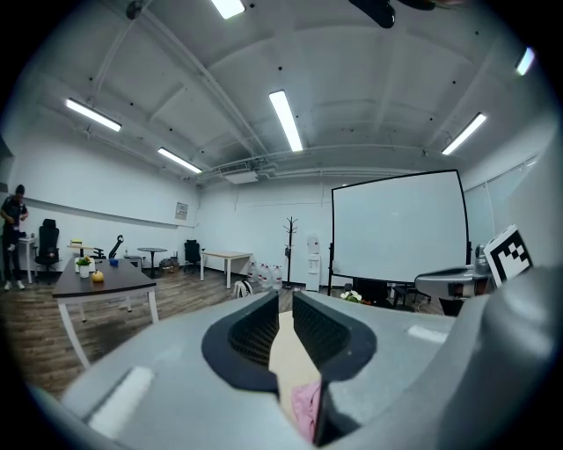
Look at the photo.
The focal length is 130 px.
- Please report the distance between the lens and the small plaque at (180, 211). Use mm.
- about 3827 mm
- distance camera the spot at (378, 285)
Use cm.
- about 134.2 cm
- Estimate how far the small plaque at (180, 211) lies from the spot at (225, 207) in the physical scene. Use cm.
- about 161.0 cm
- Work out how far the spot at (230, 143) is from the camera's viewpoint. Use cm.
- about 270.2 cm
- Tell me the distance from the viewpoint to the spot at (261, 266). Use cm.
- about 326.5 cm
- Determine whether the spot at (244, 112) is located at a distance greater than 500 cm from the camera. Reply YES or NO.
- NO
